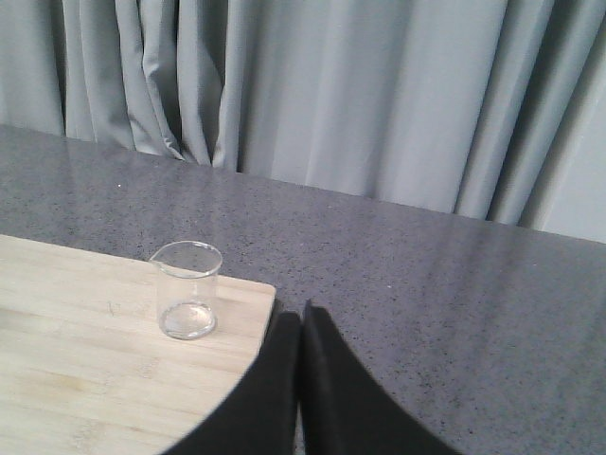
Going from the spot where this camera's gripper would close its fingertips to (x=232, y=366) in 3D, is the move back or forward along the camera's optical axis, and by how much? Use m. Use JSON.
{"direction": "forward", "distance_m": 0.221}

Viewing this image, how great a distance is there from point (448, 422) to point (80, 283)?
1.037ft

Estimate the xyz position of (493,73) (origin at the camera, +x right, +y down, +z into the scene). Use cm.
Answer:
(25.5, -19.5, 63.5)

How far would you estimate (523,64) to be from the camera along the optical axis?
618mm

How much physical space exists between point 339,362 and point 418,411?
0.300 metres

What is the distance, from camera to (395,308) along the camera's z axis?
0.467 metres

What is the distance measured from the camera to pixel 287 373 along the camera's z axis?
0.273 ft

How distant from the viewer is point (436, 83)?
646mm

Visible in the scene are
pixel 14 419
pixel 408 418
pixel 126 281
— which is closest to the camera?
pixel 408 418

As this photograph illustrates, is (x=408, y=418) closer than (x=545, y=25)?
Yes

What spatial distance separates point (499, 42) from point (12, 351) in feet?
2.085

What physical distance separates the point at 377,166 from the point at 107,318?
46.9 cm

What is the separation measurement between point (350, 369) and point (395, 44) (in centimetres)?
62.6

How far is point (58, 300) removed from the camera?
374 mm

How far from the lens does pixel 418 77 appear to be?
653 mm

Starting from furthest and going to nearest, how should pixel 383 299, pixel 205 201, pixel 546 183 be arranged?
pixel 546 183
pixel 205 201
pixel 383 299

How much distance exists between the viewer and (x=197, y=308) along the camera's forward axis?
0.364 m

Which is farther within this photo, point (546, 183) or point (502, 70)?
point (546, 183)

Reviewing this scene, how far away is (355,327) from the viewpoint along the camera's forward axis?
429 mm

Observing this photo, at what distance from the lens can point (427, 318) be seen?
0.460 m

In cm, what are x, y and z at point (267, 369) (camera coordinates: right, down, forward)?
(-0.7, 2.8, 8.5)

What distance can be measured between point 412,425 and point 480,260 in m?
0.560

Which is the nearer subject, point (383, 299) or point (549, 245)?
point (383, 299)

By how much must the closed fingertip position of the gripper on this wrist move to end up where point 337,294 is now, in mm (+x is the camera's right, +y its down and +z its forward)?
(31, 47, 355)

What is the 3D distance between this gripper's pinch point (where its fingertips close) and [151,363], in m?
0.250

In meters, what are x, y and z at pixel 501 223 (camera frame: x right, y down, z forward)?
(0.301, 0.009, 0.719)

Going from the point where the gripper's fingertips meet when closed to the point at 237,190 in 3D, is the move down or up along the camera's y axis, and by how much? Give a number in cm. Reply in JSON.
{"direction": "up", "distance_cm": 7.1}
